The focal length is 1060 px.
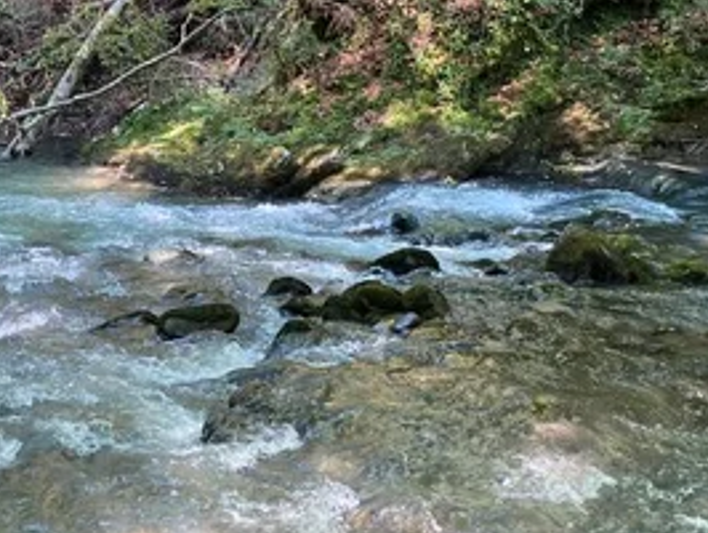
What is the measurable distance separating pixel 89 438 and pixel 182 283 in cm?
314

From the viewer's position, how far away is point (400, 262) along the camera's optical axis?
968cm

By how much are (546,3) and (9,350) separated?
28.1 ft

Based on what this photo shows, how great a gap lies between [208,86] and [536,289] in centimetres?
704

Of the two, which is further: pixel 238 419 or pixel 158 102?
pixel 158 102

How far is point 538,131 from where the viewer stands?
13.1 meters

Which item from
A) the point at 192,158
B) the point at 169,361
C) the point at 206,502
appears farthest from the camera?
the point at 192,158

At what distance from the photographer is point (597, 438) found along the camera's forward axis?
21.3 feet

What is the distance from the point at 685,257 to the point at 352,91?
5203mm

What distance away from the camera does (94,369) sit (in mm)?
7390

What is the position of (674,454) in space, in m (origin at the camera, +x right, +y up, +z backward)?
(1.77, -1.03, -6.36)

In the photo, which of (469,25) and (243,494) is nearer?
(243,494)

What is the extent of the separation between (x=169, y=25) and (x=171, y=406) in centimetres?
977

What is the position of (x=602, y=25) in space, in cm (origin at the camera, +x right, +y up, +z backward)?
(317, 311, -1393)

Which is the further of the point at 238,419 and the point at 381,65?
the point at 381,65

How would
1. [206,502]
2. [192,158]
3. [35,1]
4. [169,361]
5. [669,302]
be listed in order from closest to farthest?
[206,502] < [169,361] < [669,302] < [192,158] < [35,1]

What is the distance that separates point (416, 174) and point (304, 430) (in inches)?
264

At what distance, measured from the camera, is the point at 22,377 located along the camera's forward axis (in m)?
7.19

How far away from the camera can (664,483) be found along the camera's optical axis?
603 cm

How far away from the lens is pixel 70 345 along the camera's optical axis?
7.86 metres

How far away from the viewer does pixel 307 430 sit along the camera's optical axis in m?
6.45

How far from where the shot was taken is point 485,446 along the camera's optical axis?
6366mm

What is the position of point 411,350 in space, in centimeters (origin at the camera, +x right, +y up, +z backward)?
(39, -59, -778)
